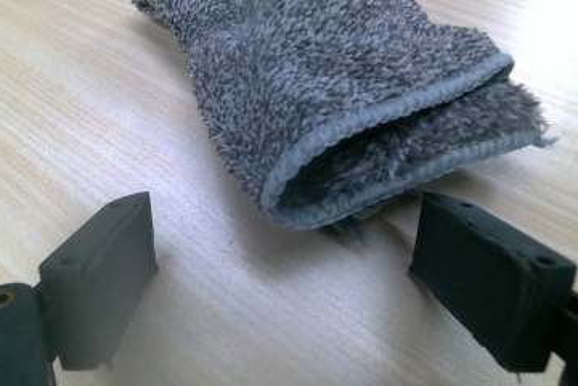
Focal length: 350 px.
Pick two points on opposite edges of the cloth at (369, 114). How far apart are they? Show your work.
Actual span ≈ 9.6 cm
Edge pixels: (201, 114), (541, 114)
Span in the image = 541 - 201 = 340 px
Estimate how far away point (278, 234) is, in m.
0.110
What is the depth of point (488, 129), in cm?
9.3
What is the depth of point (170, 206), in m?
0.114
